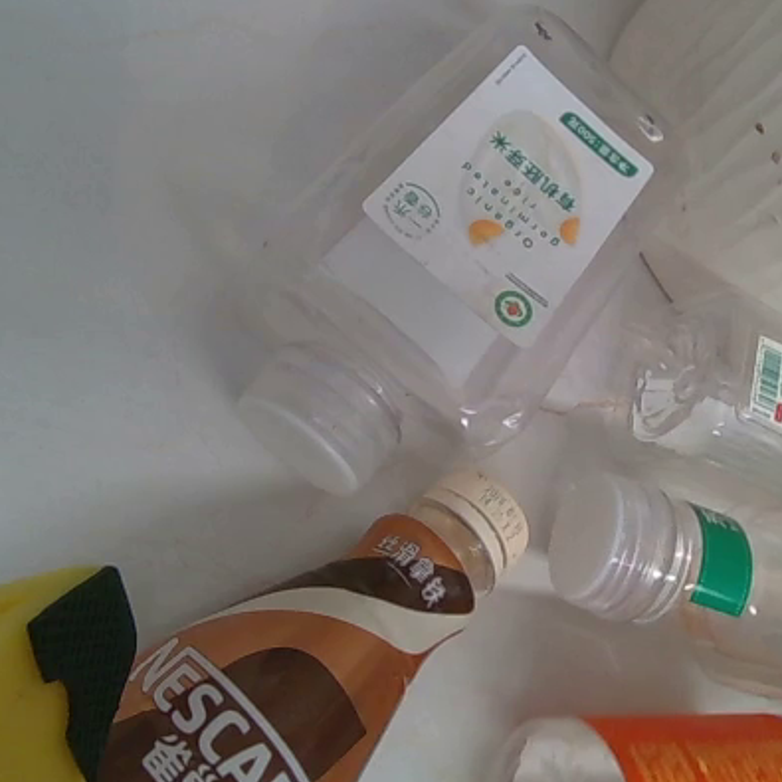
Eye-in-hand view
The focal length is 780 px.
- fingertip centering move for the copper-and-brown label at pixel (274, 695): Left: 4.9 cm and down: 6.7 cm.
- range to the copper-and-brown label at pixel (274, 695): 15.9 cm.
